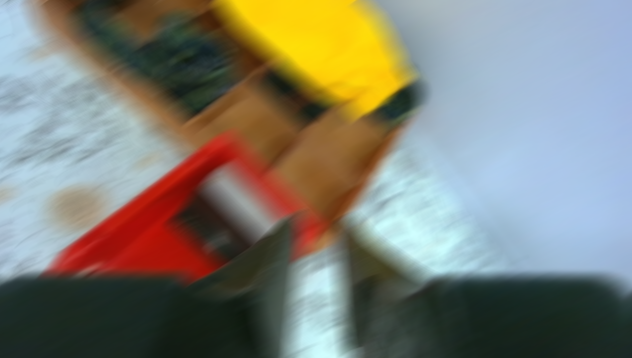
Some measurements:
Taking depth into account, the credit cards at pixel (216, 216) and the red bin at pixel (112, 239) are 8.1 centimetres apart.
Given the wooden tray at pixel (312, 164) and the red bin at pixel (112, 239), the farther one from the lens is the wooden tray.
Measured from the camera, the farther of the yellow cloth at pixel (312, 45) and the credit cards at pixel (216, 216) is the yellow cloth.
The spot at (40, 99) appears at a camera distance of 28.8 centimetres.
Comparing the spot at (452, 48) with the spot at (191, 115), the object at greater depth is the spot at (452, 48).
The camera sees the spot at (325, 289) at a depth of 35.1 centimetres.
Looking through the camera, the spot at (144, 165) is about 31.0 centimetres away.
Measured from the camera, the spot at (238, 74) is 33.9 centimetres away.
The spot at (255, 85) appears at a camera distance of 34.2 centimetres.
